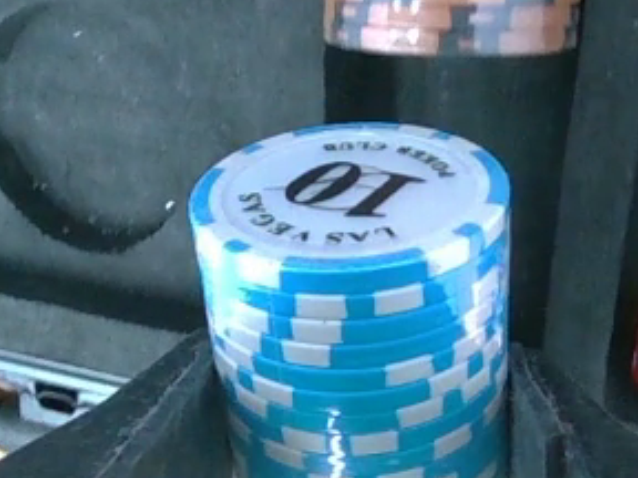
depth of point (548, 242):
15.9 cm.
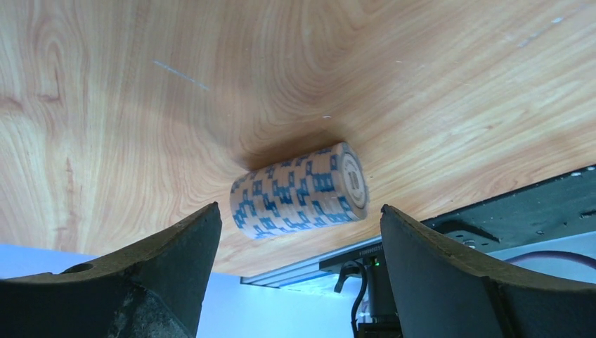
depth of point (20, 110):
14.2 cm.
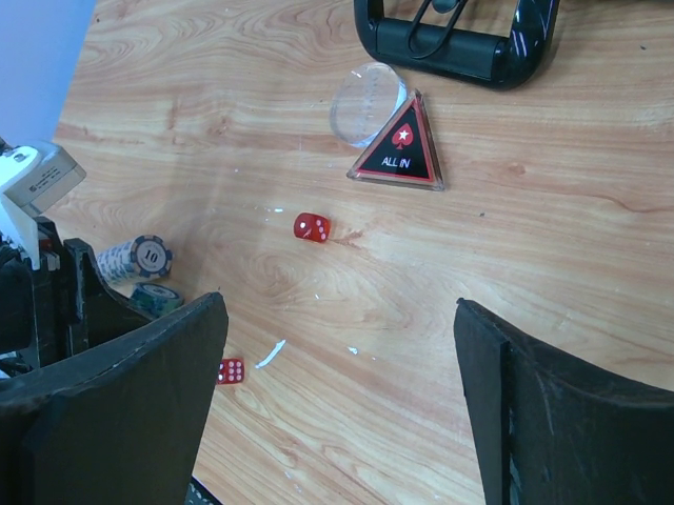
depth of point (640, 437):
4.9 cm.
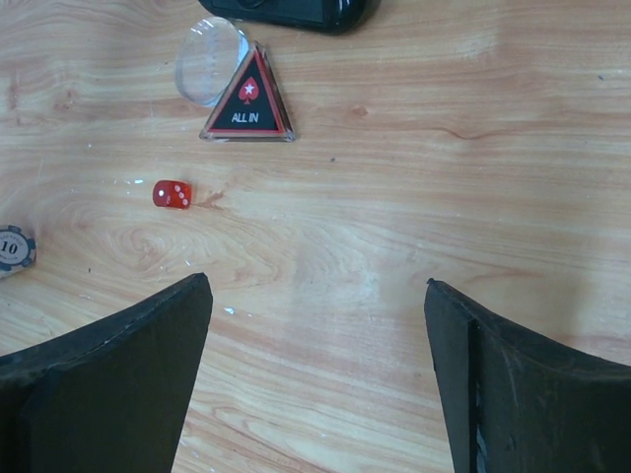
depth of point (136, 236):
30.9 cm.
